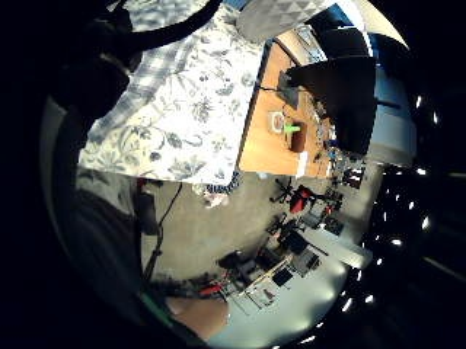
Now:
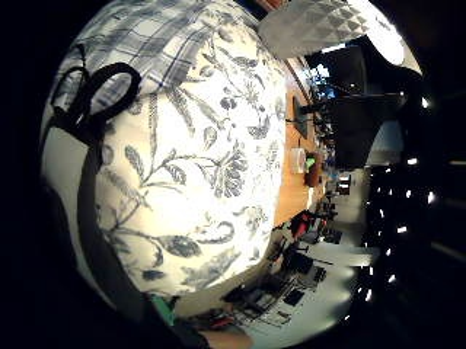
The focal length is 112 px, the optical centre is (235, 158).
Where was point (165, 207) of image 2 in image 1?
[171, 118]
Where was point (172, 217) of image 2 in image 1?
[173, 123]
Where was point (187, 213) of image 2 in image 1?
[179, 122]
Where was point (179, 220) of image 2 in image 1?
[175, 125]
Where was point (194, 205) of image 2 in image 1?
[182, 120]
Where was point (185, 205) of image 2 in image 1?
[178, 119]
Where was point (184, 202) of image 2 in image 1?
[178, 118]
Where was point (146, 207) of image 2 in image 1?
[164, 117]
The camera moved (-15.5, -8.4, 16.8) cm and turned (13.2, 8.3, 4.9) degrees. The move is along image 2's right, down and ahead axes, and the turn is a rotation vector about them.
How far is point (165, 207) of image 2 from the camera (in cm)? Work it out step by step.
Same point in image 1: (171, 118)
Lens distortion: too large to triangulate
Depth ~ 10.0 cm
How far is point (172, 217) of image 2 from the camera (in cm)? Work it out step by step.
Same point in image 1: (173, 123)
Lens distortion: too large to triangulate
Depth ~ 10.4 cm
